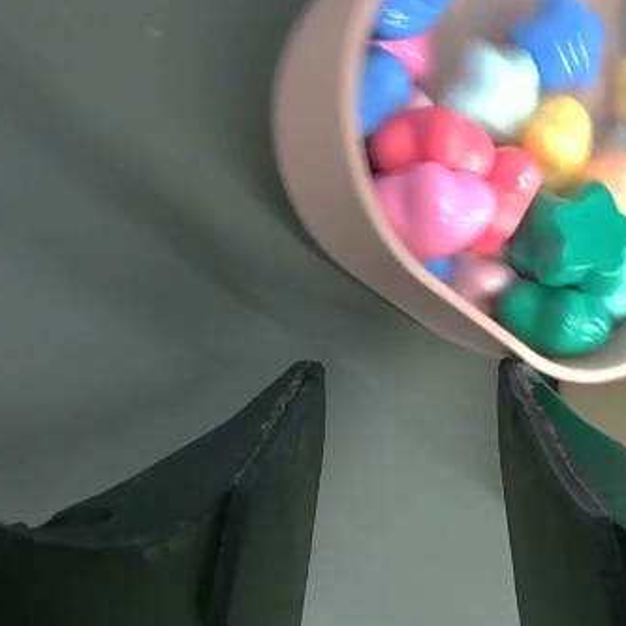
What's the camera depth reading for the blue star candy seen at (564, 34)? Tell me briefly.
Estimated at 6.3 inches.
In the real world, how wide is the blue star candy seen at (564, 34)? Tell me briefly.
roughly 0.8 inches
